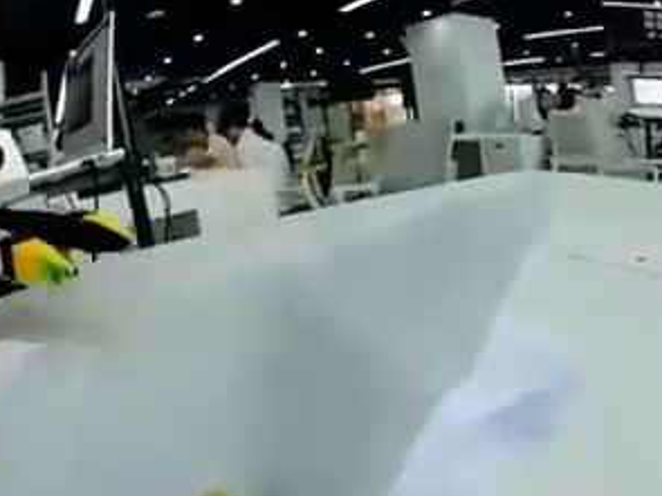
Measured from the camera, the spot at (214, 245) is 58.2 centimeters away.
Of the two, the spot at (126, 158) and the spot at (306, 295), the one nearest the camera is the spot at (306, 295).
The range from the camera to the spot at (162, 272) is 47.9 centimeters.
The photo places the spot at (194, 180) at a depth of 205.1 centimeters.
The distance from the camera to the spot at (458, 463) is 15.7 centimeters.
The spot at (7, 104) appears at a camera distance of 372.1 centimeters.
